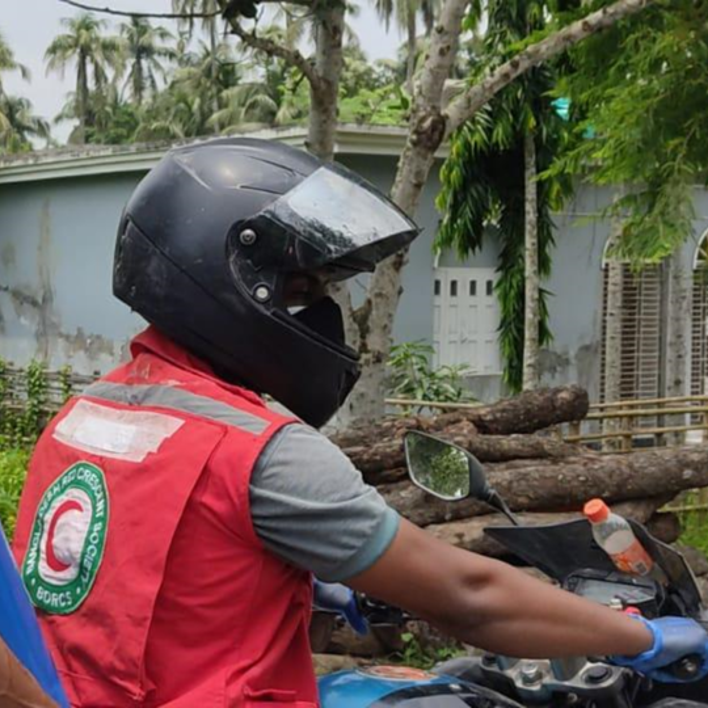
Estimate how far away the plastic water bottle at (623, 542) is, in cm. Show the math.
Endpoints: (592, 499), (643, 576)
Physical size: about 16.1 cm
Apparent size = sqrt((643 - 592)^2 + (576 - 499)^2) = 92 px
Focal length: about 1510 px
Depth = focal length * physical size / apparent size = 1510 * 16.1 / 92 = 264.3 cm
